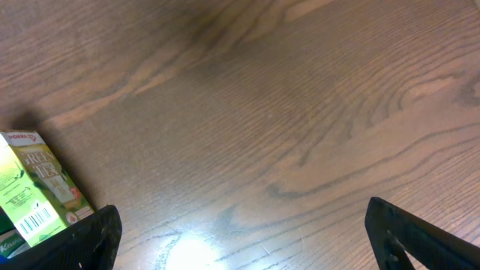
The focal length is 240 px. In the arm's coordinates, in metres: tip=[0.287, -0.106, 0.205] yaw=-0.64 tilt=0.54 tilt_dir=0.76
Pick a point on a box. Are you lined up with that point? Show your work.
Box: pixel (43, 203)
Where the gripper would land: (221, 178)
Error right in the image ~ -0.175 m
Error up in the image ~ -0.021 m
Image right, in the arm's axes = (cos(yaw), sin(yaw)) = (cos(-0.64), sin(-0.64)) = (0.802, -0.597)
Image up, in the arm's axes = (-sin(yaw), cos(yaw)) = (0.597, 0.802)
Move = error right * image right + error up * image up = -0.175 * (0.802, -0.597) + (-0.021) * (0.597, 0.802) = (-0.153, 0.088) m
Target = tip + move = (0.287, -0.106) + (-0.153, 0.088) = (0.134, -0.018) m
Distance to move = sqrt((-0.153)**2 + 0.088**2) = 0.177 m
Lined up (within 0.02 m)? 0.177 >= 0.02, so no
